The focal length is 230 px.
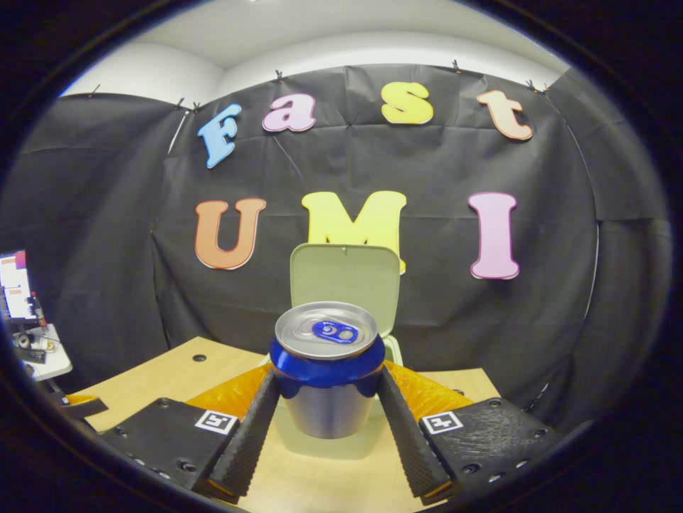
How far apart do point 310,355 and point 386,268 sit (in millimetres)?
301

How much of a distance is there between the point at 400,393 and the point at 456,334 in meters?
0.694

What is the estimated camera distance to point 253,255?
0.777 metres

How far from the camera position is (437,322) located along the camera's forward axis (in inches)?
25.91

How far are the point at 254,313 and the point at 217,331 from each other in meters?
0.235

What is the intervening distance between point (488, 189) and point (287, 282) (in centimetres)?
76.8

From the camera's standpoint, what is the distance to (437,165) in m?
0.652

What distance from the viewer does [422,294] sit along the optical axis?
0.676 m

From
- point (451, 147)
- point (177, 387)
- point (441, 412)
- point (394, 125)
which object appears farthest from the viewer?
point (394, 125)

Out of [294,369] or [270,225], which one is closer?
[294,369]

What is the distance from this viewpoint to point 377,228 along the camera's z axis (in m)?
0.717

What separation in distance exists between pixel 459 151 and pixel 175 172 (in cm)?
121.7

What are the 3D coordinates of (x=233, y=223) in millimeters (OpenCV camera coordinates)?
(-412, -147, 788)

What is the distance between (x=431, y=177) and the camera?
66.2cm

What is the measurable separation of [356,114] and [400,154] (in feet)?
0.873

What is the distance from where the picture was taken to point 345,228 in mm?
740

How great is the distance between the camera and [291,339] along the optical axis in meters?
0.105

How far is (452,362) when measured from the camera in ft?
2.141

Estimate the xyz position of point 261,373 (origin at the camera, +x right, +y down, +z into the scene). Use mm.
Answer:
(-47, 78, 111)

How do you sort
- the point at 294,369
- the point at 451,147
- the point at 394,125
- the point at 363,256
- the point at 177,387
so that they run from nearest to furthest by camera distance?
the point at 294,369, the point at 363,256, the point at 177,387, the point at 451,147, the point at 394,125

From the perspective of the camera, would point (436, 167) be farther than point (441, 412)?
Yes

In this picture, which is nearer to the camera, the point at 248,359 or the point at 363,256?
the point at 363,256

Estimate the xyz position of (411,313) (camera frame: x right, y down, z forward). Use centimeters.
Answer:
(22.6, 20.6, 68.3)
